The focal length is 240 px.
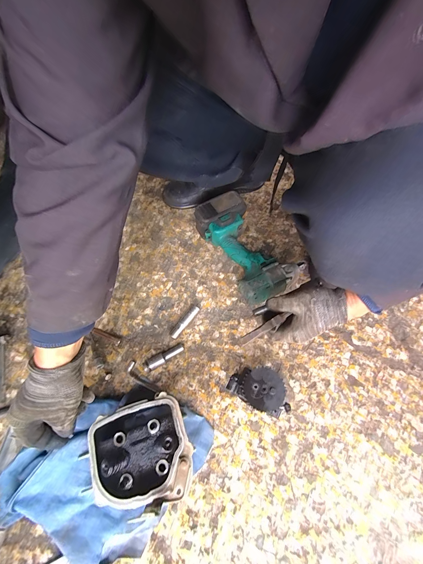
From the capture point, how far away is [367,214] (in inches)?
6.28

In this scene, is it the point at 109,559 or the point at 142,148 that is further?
the point at 109,559

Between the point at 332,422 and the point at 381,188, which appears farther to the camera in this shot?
the point at 332,422

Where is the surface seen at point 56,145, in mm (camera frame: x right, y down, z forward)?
(-127, -112, 199)

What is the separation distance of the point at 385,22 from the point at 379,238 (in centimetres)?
11.3

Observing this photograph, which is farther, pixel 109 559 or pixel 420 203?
pixel 109 559

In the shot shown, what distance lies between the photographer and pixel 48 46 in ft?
0.513

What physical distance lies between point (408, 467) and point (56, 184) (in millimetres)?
609

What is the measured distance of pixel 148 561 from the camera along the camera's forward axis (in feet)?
1.131

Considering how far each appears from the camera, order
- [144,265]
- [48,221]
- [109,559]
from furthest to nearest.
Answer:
[144,265], [109,559], [48,221]

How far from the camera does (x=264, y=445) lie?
398 millimetres

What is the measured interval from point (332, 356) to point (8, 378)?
2.009ft

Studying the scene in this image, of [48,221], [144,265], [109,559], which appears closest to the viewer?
[48,221]

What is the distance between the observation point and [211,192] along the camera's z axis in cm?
59.6

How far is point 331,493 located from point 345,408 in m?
0.124

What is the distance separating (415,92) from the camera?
140 millimetres

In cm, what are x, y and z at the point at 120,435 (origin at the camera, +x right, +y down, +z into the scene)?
(-13.8, 23.4, 36.9)

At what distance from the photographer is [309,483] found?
376 millimetres

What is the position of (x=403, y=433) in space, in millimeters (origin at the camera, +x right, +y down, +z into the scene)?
(314, 248, 398)

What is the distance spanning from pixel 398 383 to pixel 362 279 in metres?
0.366

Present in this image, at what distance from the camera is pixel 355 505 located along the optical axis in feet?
1.191

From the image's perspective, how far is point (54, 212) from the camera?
227mm

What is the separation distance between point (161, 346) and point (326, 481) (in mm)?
346
